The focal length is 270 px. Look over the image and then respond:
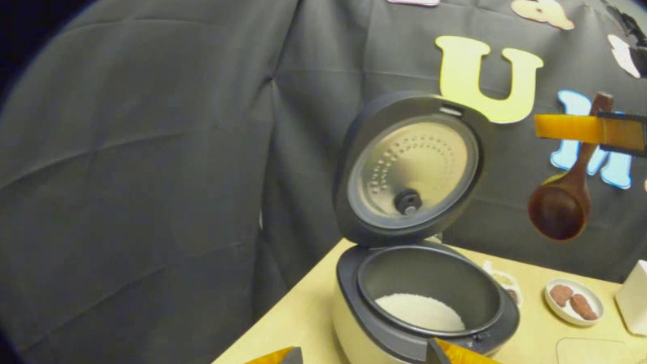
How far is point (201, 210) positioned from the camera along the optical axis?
721 mm

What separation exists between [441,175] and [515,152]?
0.490 metres

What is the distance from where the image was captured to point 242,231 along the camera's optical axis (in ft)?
2.812

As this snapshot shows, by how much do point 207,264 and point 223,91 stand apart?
0.611 metres

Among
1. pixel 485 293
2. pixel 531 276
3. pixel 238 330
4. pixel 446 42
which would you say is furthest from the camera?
pixel 238 330

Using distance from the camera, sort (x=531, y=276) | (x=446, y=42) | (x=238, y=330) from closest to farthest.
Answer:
(x=531, y=276)
(x=446, y=42)
(x=238, y=330)

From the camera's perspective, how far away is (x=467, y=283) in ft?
1.186

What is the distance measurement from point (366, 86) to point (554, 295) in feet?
3.069

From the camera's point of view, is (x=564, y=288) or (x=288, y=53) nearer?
(x=564, y=288)

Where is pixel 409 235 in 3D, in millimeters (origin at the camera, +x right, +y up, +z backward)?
(149, -104, -427)

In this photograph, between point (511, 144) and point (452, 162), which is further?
point (511, 144)

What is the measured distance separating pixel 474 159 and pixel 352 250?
26.5 cm

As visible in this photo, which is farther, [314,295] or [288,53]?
[288,53]

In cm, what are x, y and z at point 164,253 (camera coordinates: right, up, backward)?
(-46.5, -20.0, -62.0)

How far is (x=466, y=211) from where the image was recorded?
759 mm

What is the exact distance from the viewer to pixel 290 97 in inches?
35.16

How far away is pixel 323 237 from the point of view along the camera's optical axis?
969mm

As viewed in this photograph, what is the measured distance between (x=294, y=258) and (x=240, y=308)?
33.0 cm

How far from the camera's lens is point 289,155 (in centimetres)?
92.5

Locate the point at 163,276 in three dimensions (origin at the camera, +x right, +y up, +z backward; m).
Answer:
(-0.483, -0.276, -0.612)

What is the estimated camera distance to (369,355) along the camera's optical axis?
230mm

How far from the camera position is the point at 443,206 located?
1.410 ft

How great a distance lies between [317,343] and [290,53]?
99.7cm
